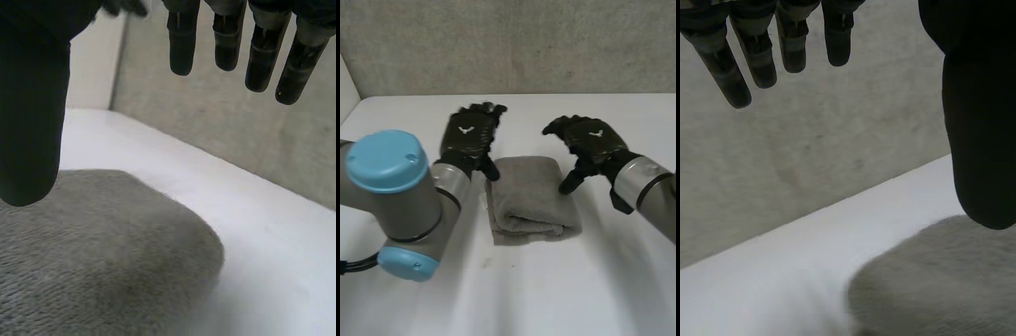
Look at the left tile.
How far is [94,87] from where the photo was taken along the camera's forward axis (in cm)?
88.8

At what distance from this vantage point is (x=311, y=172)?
1.937ft

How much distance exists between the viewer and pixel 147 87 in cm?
86.1

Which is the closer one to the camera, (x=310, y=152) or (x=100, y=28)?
(x=310, y=152)

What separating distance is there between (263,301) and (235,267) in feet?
0.152

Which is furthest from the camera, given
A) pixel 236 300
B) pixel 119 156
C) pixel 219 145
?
pixel 219 145

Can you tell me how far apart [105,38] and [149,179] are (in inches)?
23.12

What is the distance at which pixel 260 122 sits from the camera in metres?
0.650

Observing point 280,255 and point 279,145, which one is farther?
point 279,145

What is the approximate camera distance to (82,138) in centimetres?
59.6

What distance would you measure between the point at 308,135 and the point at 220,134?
216 mm

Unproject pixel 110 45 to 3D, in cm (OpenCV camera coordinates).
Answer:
(-18.1, -38.8, 87.2)

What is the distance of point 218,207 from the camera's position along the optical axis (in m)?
0.429

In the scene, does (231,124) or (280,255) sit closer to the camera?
(280,255)

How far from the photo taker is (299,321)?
0.826ft

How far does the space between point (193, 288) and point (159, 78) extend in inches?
27.19

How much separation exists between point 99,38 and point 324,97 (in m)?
0.647

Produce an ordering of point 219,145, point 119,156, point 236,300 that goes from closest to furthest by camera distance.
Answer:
point 236,300
point 119,156
point 219,145

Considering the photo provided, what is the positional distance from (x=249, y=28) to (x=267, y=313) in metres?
0.609

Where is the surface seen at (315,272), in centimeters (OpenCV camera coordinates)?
(18.1, 12.8, 33.4)

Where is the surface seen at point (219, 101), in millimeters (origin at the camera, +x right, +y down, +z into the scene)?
(133, -173, 710)

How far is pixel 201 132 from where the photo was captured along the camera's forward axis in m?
0.755

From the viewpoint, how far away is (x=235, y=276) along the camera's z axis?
11.40 inches
